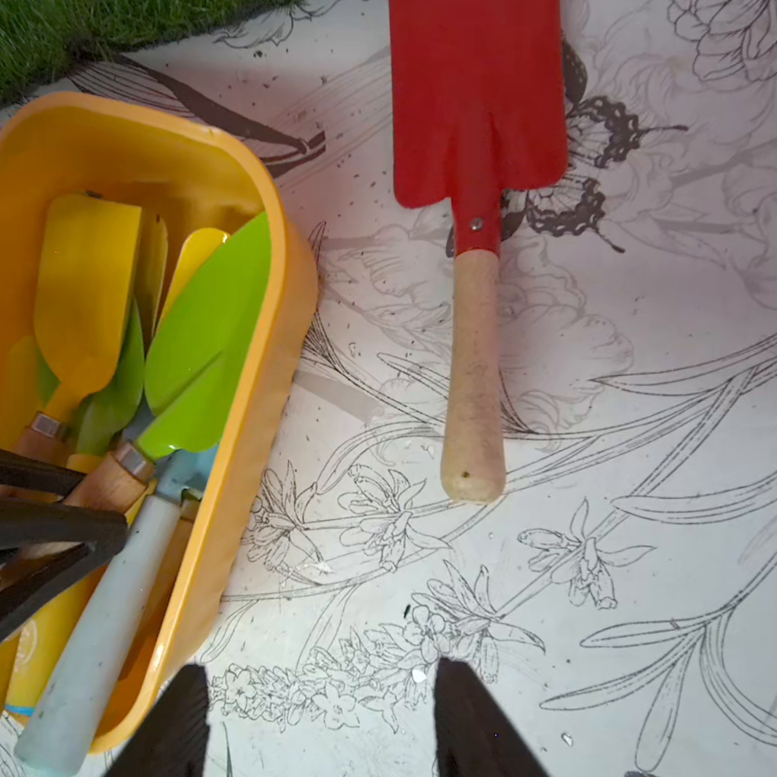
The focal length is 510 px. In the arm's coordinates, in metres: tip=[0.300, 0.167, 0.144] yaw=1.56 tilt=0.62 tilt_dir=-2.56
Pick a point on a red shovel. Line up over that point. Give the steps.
Red shovel: pixel (474, 4)
Spot straight below the gripper: (441, 543)
Gap right in the picture ≈ 0.016 m
Gap up in the picture ≈ 0.201 m
Picture right, in the arm's axes = (cos(yaw), sin(yaw)) = (cos(1.56), sin(1.56)) = (0.011, 1.000)
Picture up, in the arm's axes = (-sin(yaw), cos(yaw)) = (-1.000, 0.011)
Move = gap right × picture right + gap up × picture up = 0.016 × (0.011, 1.000) + 0.201 × (-1.000, 0.011) = (-0.201, 0.018) m
Target = tip + move = (0.300, 0.167) + (-0.201, 0.018) = (0.099, 0.185) m
Length of the move = √((-0.201)² + 0.018²) = 0.202 m
Already lined up (within 0.02 m)? 0.202 ≥ 0.02, so no
